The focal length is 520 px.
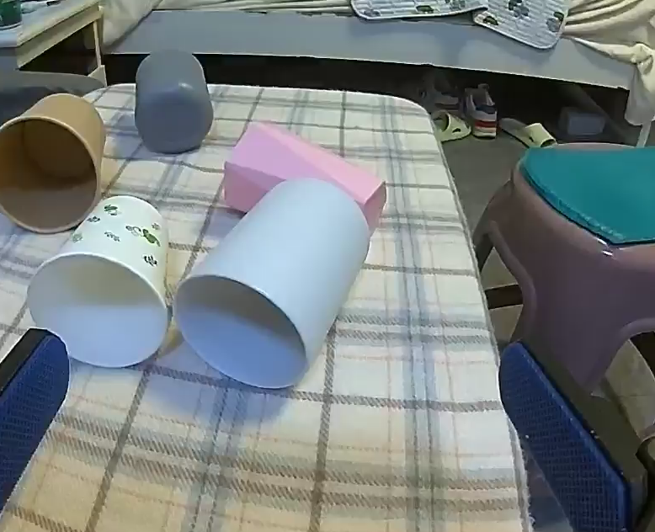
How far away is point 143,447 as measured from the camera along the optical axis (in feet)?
0.729

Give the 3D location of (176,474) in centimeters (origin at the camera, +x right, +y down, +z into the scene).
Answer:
(-6.5, 9.6, 21.4)

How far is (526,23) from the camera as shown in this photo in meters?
1.301

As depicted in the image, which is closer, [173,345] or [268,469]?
[268,469]

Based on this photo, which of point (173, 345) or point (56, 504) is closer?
point (56, 504)

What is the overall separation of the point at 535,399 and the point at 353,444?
15.6 centimetres

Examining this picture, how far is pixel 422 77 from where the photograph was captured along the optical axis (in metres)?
1.702

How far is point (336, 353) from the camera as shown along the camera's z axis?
0.278 m

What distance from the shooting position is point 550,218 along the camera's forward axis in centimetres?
48.7

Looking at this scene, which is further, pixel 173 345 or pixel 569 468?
pixel 173 345

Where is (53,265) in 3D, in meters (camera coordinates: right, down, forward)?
(-0.127, 0.003, 0.220)

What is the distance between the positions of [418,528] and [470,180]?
1.309 metres

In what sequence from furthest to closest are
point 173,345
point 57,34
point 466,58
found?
point 466,58 → point 57,34 → point 173,345

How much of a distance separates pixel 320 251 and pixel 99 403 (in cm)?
13.4

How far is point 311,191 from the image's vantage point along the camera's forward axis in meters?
0.275

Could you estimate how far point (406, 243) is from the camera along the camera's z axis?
1.166 feet

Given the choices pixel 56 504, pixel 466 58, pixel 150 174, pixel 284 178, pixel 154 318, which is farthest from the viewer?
pixel 466 58

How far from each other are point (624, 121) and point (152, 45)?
1614 mm

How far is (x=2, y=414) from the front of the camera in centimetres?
7.4

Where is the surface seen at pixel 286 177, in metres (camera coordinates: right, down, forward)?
(-0.025, -0.055, 0.318)

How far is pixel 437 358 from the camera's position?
10.92 inches

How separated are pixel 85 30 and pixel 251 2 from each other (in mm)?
491

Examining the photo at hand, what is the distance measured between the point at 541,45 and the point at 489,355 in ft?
4.486
